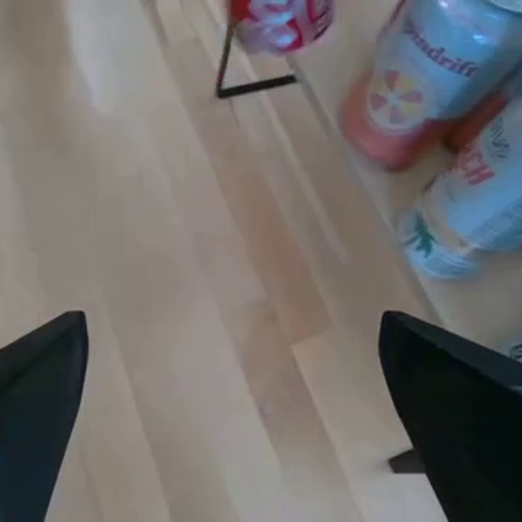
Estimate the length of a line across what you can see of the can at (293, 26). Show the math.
Physical size ≈ 5.9 cm
Endpoints: (235, 26), (328, 26)
Apparent size = 328 − 235 = 93 px
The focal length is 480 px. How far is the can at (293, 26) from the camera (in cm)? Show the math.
Depth = focal length × physical size ÷ apparent size = 480 × 5.9 ÷ 93 = 30.5 cm
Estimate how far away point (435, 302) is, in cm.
28.4
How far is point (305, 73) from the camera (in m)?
0.35
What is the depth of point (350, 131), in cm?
31.2
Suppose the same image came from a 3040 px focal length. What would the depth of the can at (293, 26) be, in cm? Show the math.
Depth = focal length × physical size ÷ apparent size = 3040 × 5.9 ÷ 93 = 192.9 cm
